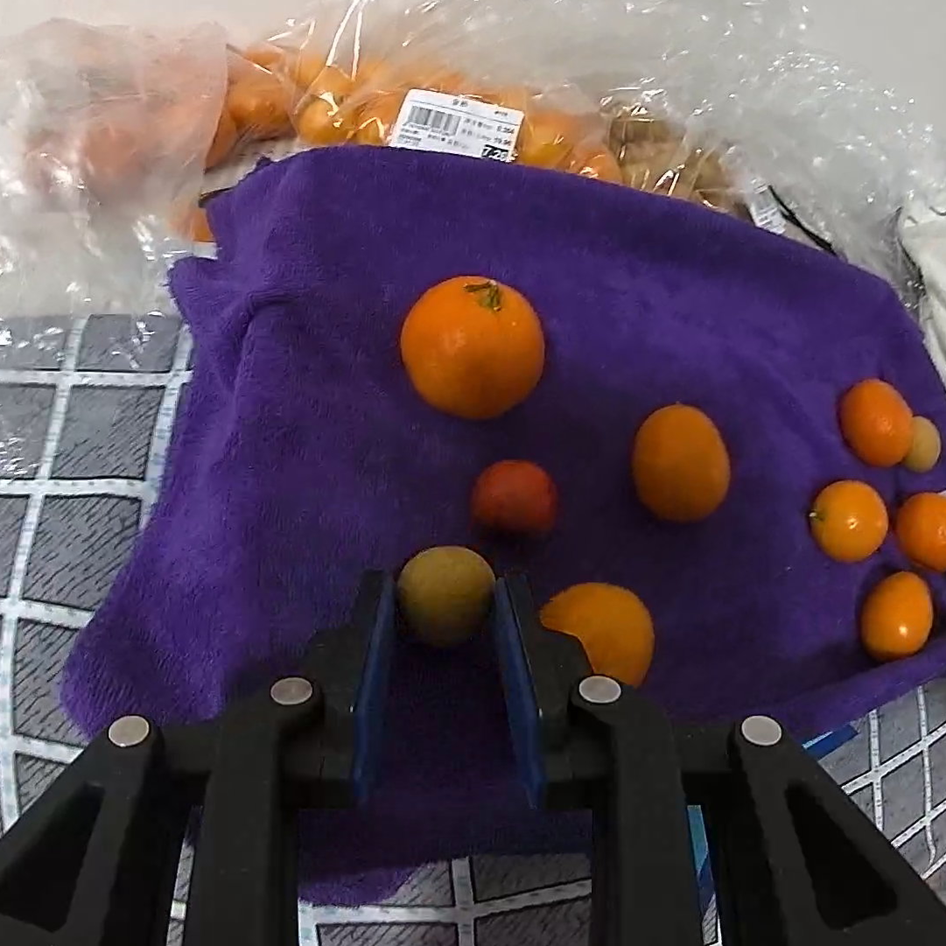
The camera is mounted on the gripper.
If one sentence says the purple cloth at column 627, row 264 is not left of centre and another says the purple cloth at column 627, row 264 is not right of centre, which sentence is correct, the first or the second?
The first
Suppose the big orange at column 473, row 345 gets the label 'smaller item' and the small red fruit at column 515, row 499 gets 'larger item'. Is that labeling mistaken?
Yes
